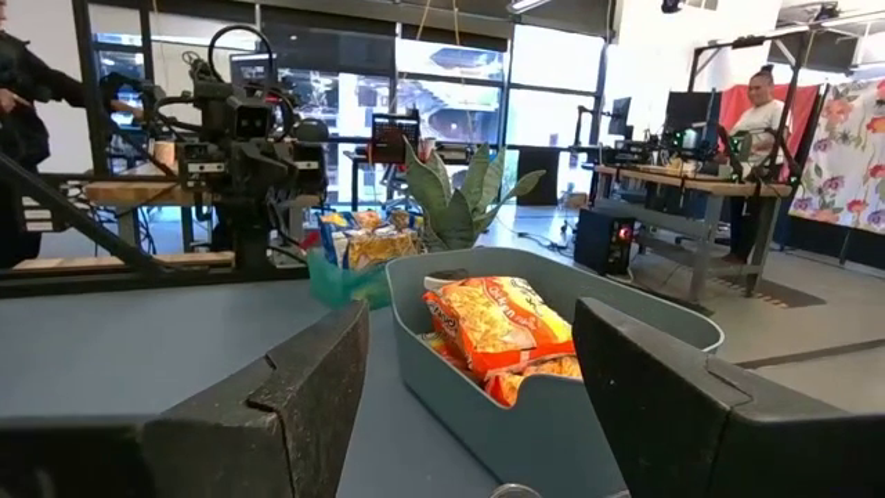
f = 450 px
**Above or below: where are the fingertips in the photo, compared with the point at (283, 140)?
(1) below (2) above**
(1) below

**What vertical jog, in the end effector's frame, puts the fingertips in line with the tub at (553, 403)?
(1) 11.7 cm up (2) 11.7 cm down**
(2) 11.7 cm down

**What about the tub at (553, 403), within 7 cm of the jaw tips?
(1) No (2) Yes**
(1) No

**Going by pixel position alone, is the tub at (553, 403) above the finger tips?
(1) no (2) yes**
(1) no

